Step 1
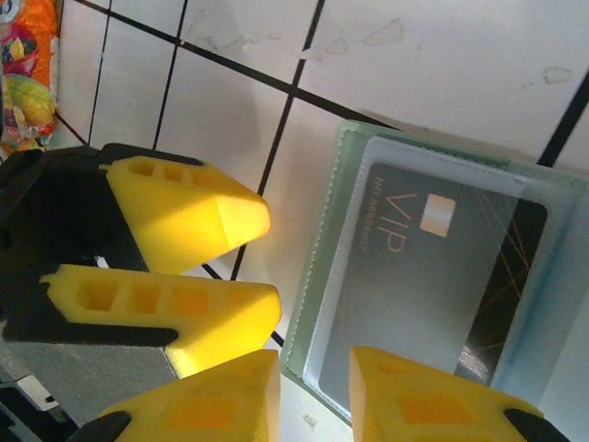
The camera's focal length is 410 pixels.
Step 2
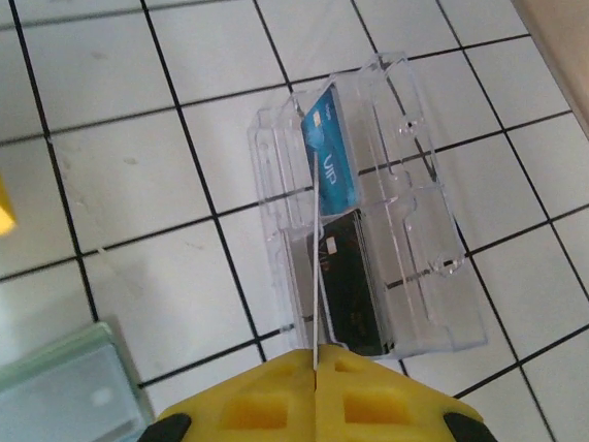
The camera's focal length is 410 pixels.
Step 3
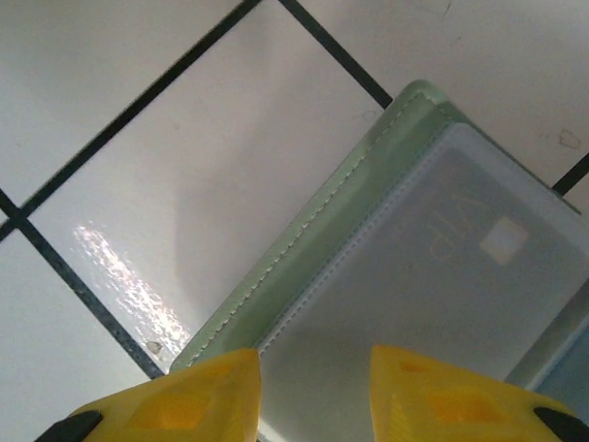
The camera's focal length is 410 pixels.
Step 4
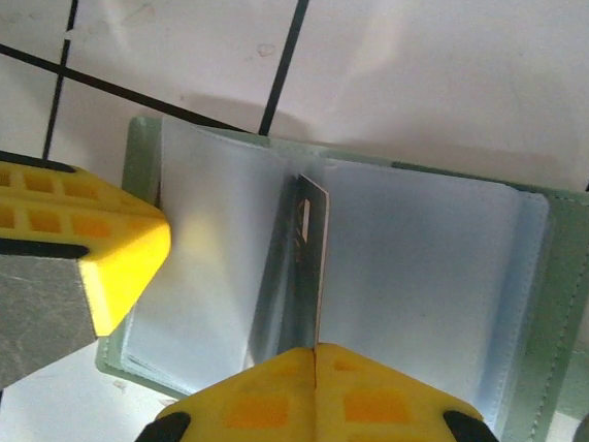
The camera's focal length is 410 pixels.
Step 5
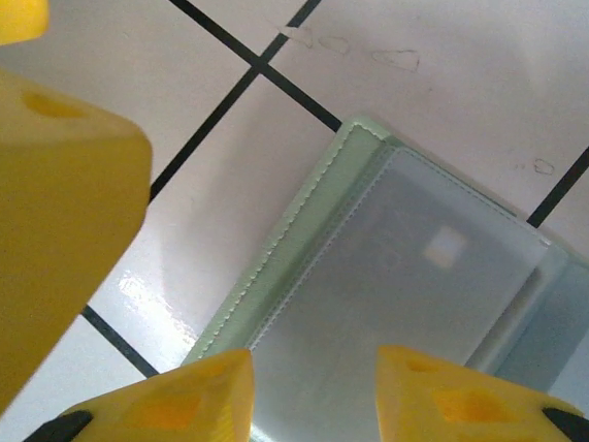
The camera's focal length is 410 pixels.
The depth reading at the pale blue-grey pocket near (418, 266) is 11.6 centimeters.
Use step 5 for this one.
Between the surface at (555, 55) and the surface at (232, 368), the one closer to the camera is the surface at (232, 368).
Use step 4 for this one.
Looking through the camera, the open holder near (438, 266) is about 11.3 centimeters away.
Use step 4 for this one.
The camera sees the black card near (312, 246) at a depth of 11.9 centimeters.
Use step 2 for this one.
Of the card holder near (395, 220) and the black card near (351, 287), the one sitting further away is the card holder.
